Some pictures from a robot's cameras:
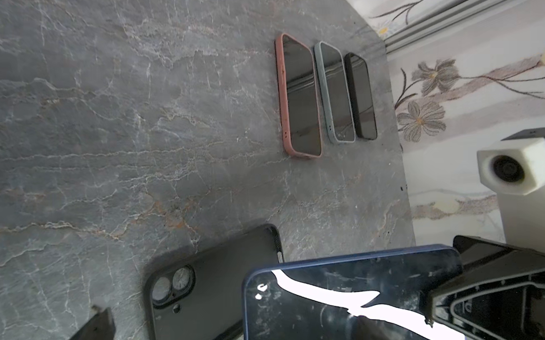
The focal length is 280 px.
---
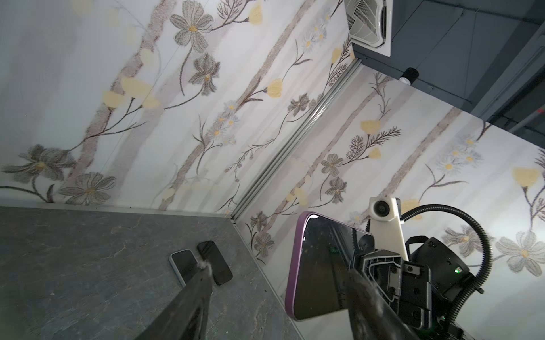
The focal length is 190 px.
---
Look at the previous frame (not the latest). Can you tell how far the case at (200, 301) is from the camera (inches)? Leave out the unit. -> 8.6
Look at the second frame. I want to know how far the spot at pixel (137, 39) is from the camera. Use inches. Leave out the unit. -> 15.9
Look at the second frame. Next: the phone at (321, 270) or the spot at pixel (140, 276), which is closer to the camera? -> phone at (321, 270)
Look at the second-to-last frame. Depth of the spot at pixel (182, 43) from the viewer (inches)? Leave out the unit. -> 9.7
